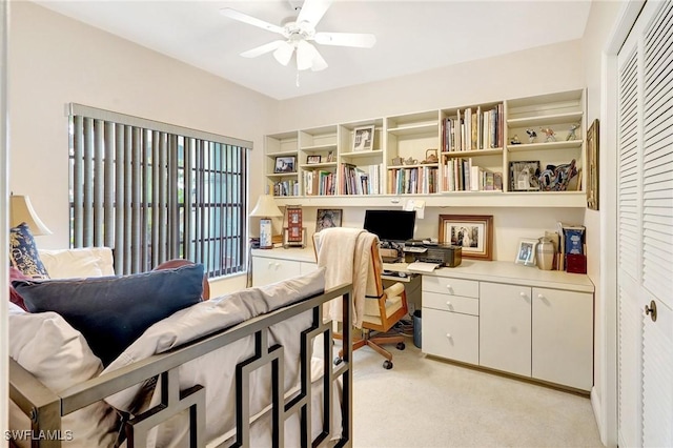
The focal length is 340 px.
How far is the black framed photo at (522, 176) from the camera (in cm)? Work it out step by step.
Edges: (508, 176), (540, 176)
Actual size ≈ 26.7 cm
Size in the image = 540 - 508 = 32 px
Depth = focal length * actual size / size in the image = 340 * 26.7 / 32 = 283.7 cm
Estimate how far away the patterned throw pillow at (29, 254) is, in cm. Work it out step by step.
Edges: (18, 224), (38, 279)
Actual size ≈ 29.8 cm
Size in the image = sqrt((38 - 18)^2 + (279 - 224)^2) = 59 px
Depth = focal length * actual size / size in the image = 340 * 29.8 / 59 = 171.7 cm
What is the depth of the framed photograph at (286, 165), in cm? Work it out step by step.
Edges: (274, 164), (296, 164)
Actual size ≈ 26.2 cm
Size in the image = 296 - 274 = 22 px
Depth = focal length * actual size / size in the image = 340 * 26.2 / 22 = 404.9 cm
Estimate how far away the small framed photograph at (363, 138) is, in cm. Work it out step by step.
Edges: (363, 126), (363, 151)
Actual size ≈ 26.1 cm
Size in the image = 151 - 126 = 25 px
Depth = focal length * actual size / size in the image = 340 * 26.1 / 25 = 355.0 cm
